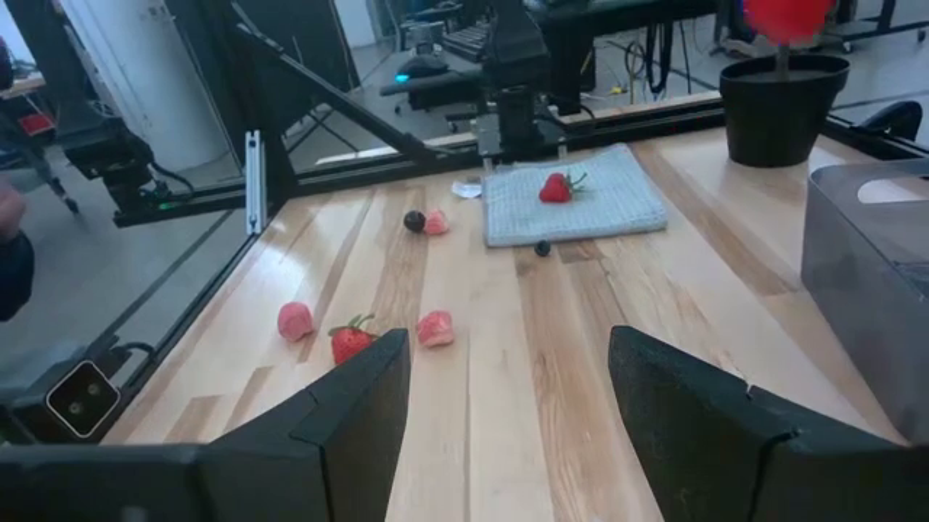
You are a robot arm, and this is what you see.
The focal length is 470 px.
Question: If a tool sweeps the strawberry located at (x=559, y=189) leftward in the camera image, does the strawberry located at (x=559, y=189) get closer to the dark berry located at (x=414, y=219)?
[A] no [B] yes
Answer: B

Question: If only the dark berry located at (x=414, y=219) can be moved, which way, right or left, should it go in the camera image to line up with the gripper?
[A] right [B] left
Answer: A

